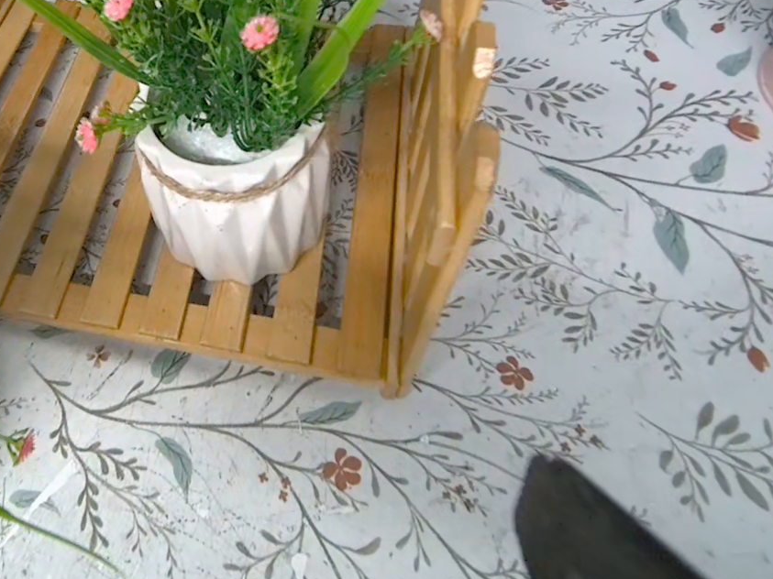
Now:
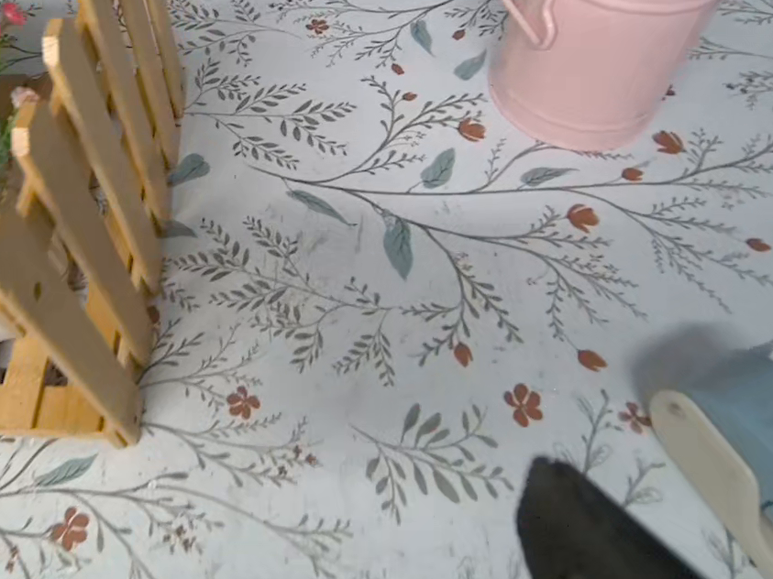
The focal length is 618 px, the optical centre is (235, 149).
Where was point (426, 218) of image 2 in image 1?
[700, 213]
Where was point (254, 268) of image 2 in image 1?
[512, 240]
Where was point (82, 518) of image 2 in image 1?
[354, 460]
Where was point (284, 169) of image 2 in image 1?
[534, 144]
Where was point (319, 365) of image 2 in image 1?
[595, 347]
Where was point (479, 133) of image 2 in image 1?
[752, 133]
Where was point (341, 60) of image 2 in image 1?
[586, 40]
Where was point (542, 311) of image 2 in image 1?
out of view
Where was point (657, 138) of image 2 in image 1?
out of view
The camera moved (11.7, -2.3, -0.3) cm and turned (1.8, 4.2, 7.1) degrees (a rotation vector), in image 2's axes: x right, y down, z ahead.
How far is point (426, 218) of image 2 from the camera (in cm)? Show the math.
Same point in image 1: (700, 213)
Lens distortion: small
With the camera's turn undone = (700, 213) rotated by (-1.8, -4.2, -7.1) degrees = (639, 176)
Parallax in x = 639 - 426 = 213 px
Pixels from centre = 639 - 235 = 404 px
Depth = (focal length · move right - pixels from centre · move ahead) / parallax = (618 · 11.7 - 404 · (-0.3)) / 213 = (7230.6 - (-121.2)) / 213 = 7351.8 / 213 = 34.5 cm
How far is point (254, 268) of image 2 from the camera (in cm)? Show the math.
Same point in image 1: (512, 240)
Lens distortion: small
With the camera's turn undone = (512, 240) rotated by (-1.8, -4.2, -7.1) degrees = (470, 225)
Parallax in x = 470 - 254 = 216 px
Pixels from centre = 470 - 235 = 235 px
Depth = (focal length · move right - pixels from centre · move ahead) / parallax = (618 · 11.7 - 235 · (-0.3)) / 216 = (7230.6 - (-70.5)) / 216 = 7301.1 / 216 = 33.8 cm
